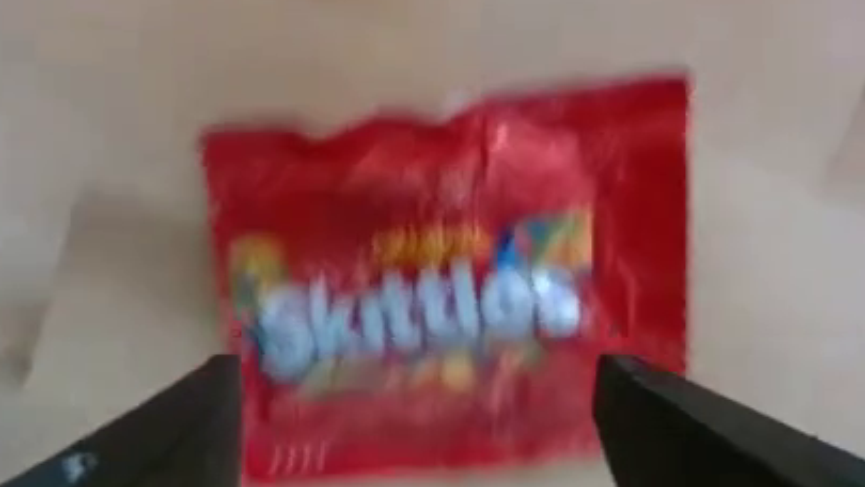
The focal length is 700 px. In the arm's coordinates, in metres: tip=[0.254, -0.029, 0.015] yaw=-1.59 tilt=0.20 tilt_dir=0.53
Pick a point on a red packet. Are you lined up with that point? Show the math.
Red packet: pixel (451, 253)
Spot straight below the gripper: (442, 347)
Error right in the picture: about 0.002 m
Error up in the picture: about 0.019 m
Picture right, in the arm's axes = (cos(yaw), sin(yaw)) = (cos(-1.59), sin(-1.59)) = (-0.019, -1.000)
Picture up, in the arm's axes = (-sin(yaw), cos(yaw)) = (1.000, -0.019)
Move = error right * picture right + error up * picture up = 0.002 * (-0.019, -1.000) + 0.019 * (1.000, -0.019) = (0.019, -0.002) m
New position = tip + move = (0.254, -0.029) + (0.019, -0.002) = (0.273, -0.031) m
Length of the move = sqrt(0.019^2 + (-0.002)^2) = 0.019 m
Lined up (within 0.02 m)? 0.019 < 0.02, so yes
